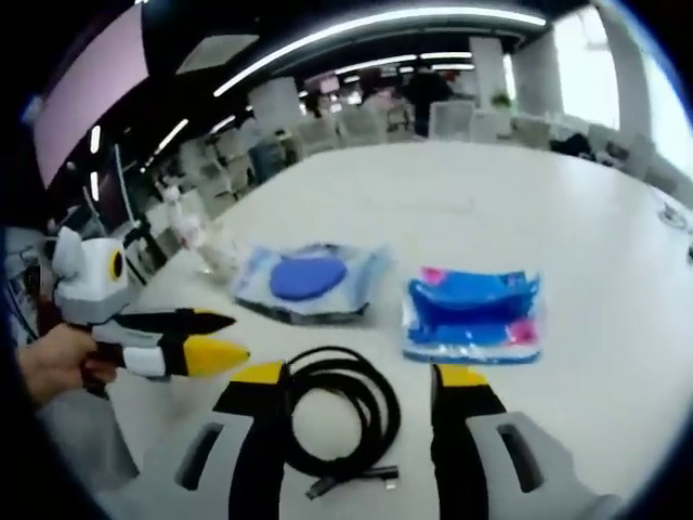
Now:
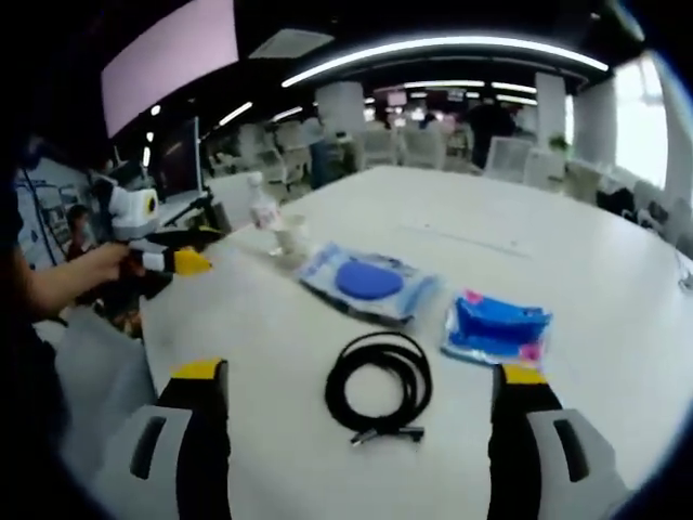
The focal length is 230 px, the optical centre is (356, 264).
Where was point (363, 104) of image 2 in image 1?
[297, 98]
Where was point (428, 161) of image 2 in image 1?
[369, 140]
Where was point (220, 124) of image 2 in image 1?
[160, 147]
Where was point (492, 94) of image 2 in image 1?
[426, 65]
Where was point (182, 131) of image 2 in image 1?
[109, 163]
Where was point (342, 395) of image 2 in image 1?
[292, 436]
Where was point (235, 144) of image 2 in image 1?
[178, 164]
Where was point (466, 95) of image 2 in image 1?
[399, 70]
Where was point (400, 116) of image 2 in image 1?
[335, 102]
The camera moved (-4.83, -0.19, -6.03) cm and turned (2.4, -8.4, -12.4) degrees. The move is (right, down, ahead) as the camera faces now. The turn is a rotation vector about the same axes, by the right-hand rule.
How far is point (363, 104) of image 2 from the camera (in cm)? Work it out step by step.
In image 1: (297, 98)
Lens distortion: too large to triangulate
Depth ≈ 431.1 cm
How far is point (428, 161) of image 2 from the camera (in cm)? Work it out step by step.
In image 1: (369, 140)
Lens distortion: too large to triangulate
Depth ≈ 206.6 cm
